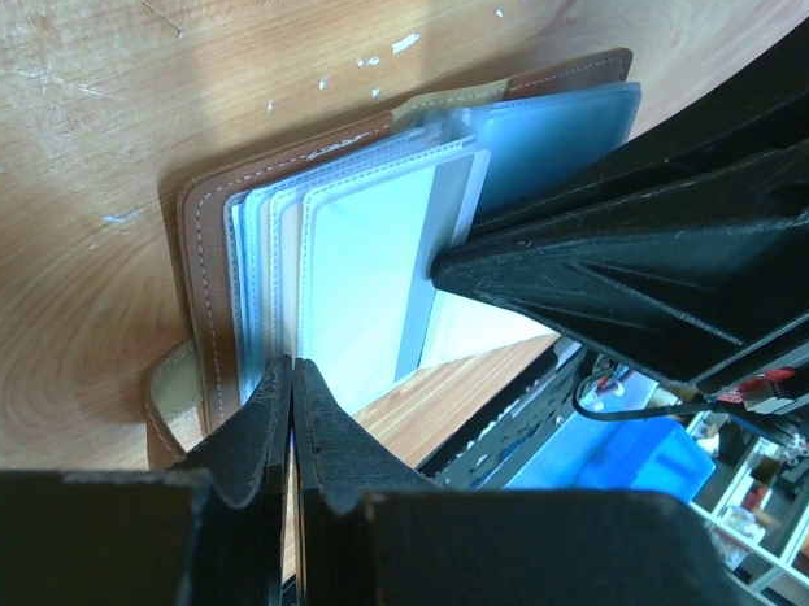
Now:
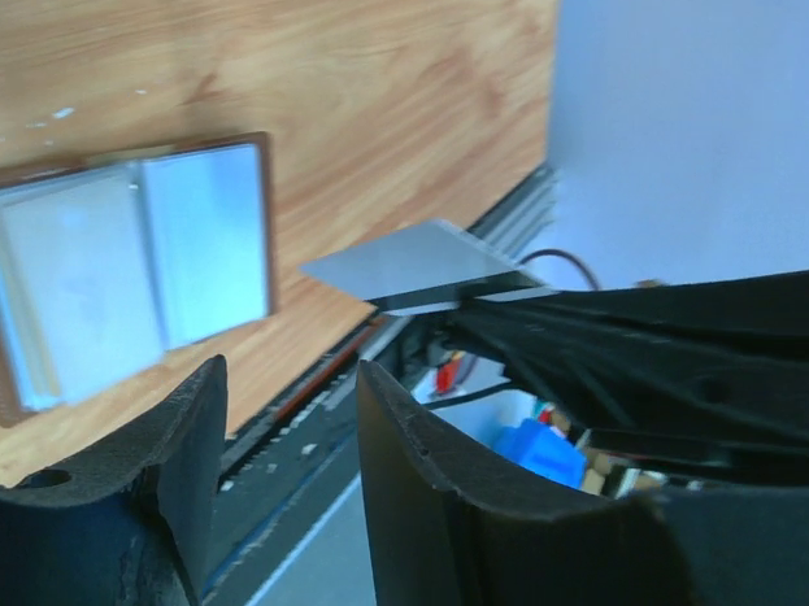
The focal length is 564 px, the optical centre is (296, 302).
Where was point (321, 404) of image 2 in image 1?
[509, 412]
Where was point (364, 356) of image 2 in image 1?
[561, 357]
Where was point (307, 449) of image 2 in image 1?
[480, 460]
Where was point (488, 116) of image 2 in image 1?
hidden
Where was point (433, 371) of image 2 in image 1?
[608, 370]
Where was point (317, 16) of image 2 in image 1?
out of view
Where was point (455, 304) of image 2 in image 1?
moved
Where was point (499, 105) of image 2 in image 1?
hidden
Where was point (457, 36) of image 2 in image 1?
out of view
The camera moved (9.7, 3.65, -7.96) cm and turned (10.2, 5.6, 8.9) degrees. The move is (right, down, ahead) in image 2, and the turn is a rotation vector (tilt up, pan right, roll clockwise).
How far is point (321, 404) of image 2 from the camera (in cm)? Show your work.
Match in image 1: (509, 412)
Lens distortion: small
Corrected for the turn = (509, 412) rotated by (-10.2, -5.6, -8.9) degrees = (479, 484)
Disparity in x = 479 − 321 = 158 px
Pixels from centre = 479 − 296 = 183 px
Depth = (focal length × move right − pixels from centre × move ahead) ÷ disparity = (564 × 9.7 − 183 × (-7.96)) ÷ 158 = (5470.8 − (-1456.68)) ÷ 158 = 6927.48 ÷ 158 = 43.8 cm
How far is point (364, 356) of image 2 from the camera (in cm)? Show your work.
Match in image 1: (561, 357)
Lens distortion: small
Corrected for the turn = (561, 357) rotated by (-10.2, -5.6, -8.9) degrees = (515, 419)
Disparity in x = 515 − 364 = 151 px
Pixels from centre = 515 − 296 = 219 px
Depth = (focal length × move right − pixels from centre × move ahead) ÷ disparity = (564 × 9.7 − 219 × (-7.96)) ÷ 151 = (5470.8 − (-1743.24)) ÷ 151 = 7214.04 ÷ 151 = 47.8 cm
